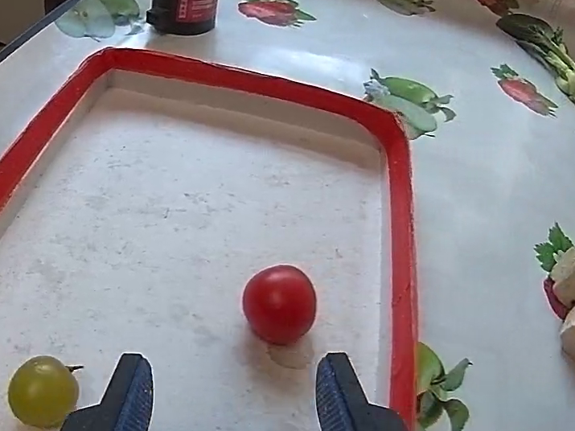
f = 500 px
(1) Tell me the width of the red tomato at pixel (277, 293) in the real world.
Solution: 31 millimeters
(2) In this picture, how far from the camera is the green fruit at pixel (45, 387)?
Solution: 167 millimeters
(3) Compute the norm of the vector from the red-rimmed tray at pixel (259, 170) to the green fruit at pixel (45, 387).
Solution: 176 millimeters
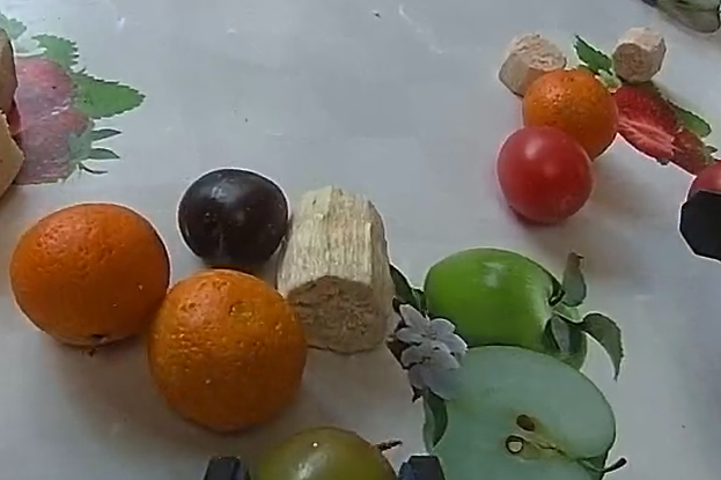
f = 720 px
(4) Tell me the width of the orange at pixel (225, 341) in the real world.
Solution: 33 millimeters
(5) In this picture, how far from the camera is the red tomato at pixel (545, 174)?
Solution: 215 millimeters
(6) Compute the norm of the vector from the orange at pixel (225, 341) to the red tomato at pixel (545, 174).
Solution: 125 millimeters
